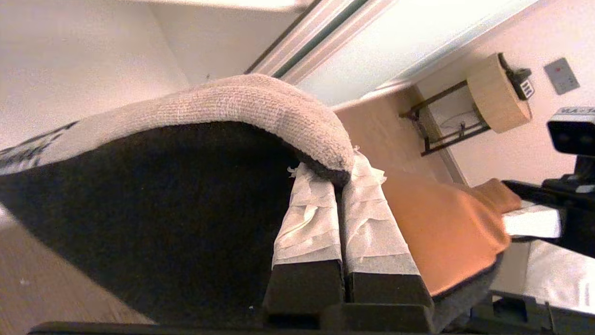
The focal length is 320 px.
* **distance camera to the spot at <546, 113>:** 167.2 cm
* **range the spot at <578, 132> to the spot at <573, 226>:** 8.3 cm
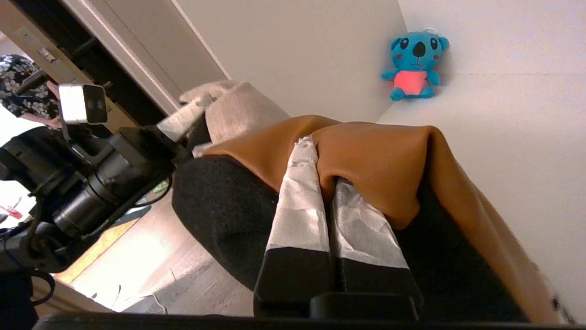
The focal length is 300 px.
* **distance camera to the spot at <62, 142>:** 33.0 cm
* **range the spot at <137, 137> to the spot at <107, 218>:** 10.9 cm
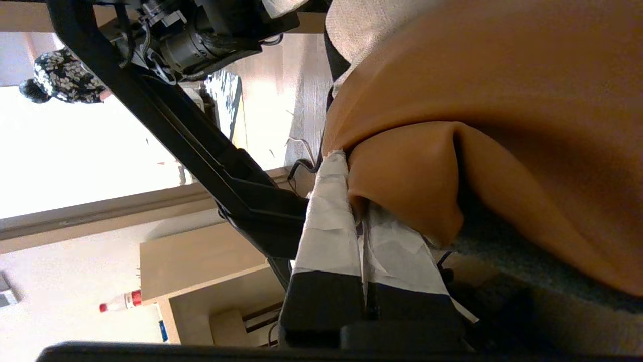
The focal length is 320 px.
* **distance camera to the spot at <172, 48>:** 37.1 cm
* **range the spot at <159, 33> to the spot at <321, 87>:** 97.8 cm
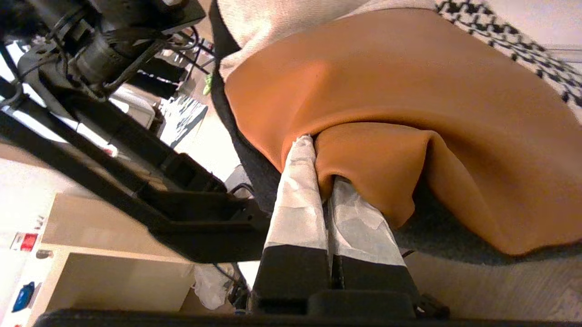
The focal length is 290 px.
* **distance camera to the spot at <177, 69>:** 336.1 cm
